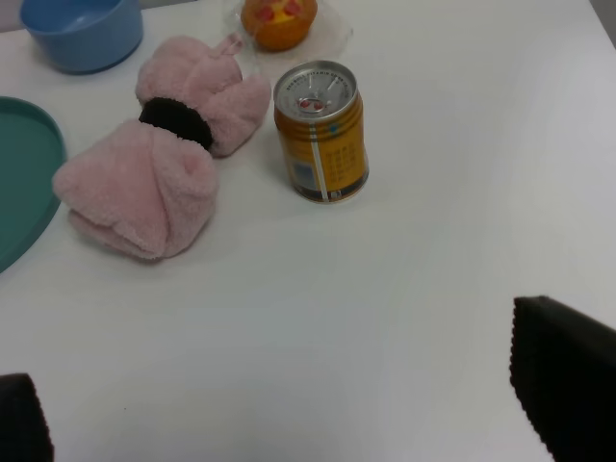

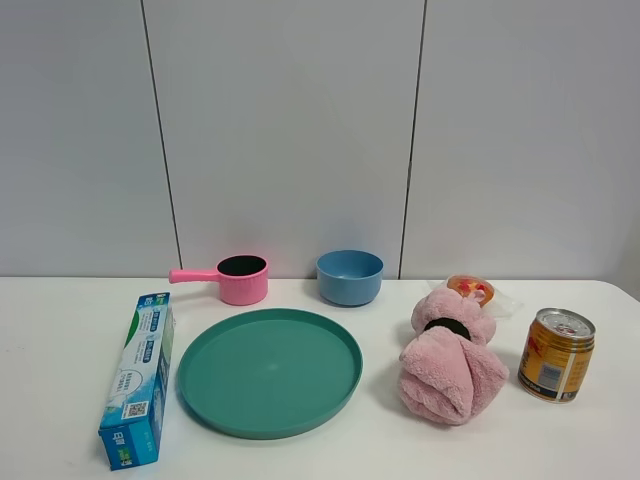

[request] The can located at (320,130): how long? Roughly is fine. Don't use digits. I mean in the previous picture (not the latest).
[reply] ten centimetres
